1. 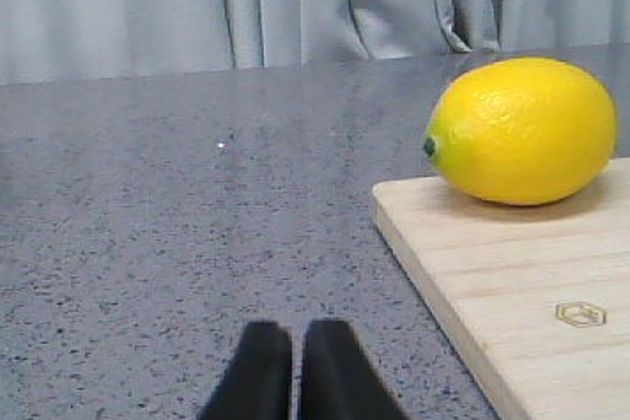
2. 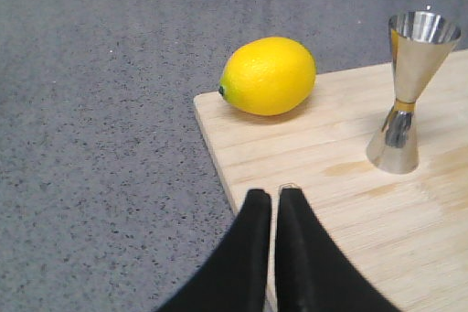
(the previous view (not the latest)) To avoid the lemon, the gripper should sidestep left.
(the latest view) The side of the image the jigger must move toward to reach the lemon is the left.
